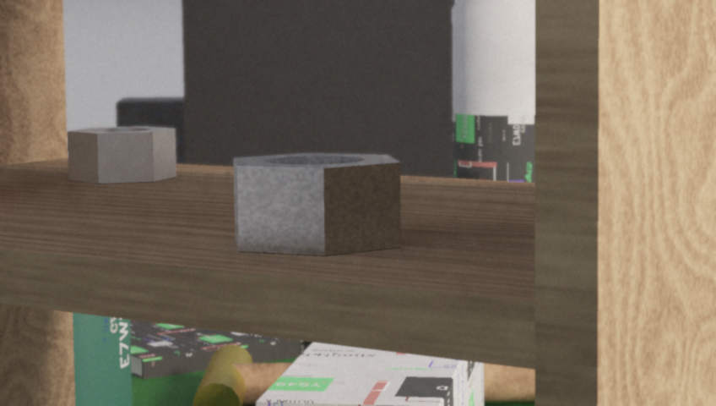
Operator: Given the nut at pixel (122, 155) and the spot at pixel (222, 297), return the one farther from the camera. Answer in JSON.
Robot: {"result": "nut at pixel (122, 155)"}
Operator: the spot at pixel (615, 289) vs the spot at pixel (451, 157), which is further away
Answer in JSON.
Robot: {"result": "spot at pixel (451, 157)"}
Operator: From where this photo was taken, how far away is the spot at pixel (284, 16) in centimetres? A rough figure will do. Answer in JSON.
Robot: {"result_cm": 332}
Operator: Relative to the camera, is the spot at pixel (519, 273) farther off than the spot at pixel (130, 377)? Answer in JSON.
Robot: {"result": false}
Operator: Work out how far the spot at pixel (222, 297) is from the nut at pixel (122, 155). Use centimetres. A rough figure will do. Answer in JSON.
Robot: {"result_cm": 20}
Operator: Please report the distance between the lens and the spot at pixel (654, 400). Use centimetres. A rough figure will do. Answer in JSON.
Robot: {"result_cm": 34}
Operator: How far is the spot at pixel (284, 16) away from the spot at pixel (451, 157) in centimetres? A rough figure will do. Answer in JSON.
Robot: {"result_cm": 44}
